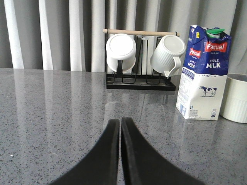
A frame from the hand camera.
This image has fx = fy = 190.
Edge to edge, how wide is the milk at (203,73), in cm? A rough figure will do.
10 centimeters
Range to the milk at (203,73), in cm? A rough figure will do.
39 centimeters
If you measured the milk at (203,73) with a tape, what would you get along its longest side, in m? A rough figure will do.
0.20 meters
